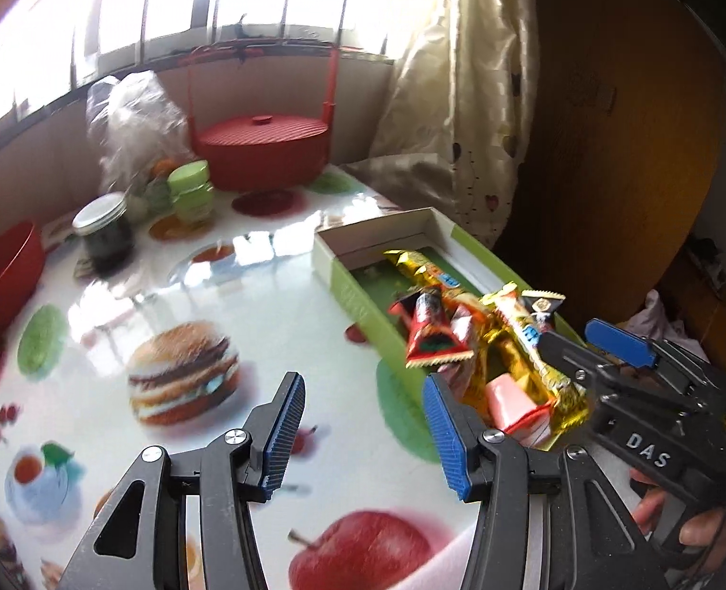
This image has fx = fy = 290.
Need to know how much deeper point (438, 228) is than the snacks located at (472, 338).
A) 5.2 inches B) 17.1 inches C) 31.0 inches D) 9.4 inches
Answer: A
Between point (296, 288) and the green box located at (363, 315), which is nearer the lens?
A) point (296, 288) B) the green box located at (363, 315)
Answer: B
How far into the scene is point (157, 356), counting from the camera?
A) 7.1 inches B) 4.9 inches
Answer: A
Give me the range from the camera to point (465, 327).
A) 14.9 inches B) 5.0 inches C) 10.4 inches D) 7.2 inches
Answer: D
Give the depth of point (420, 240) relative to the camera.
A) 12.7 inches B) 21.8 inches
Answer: A
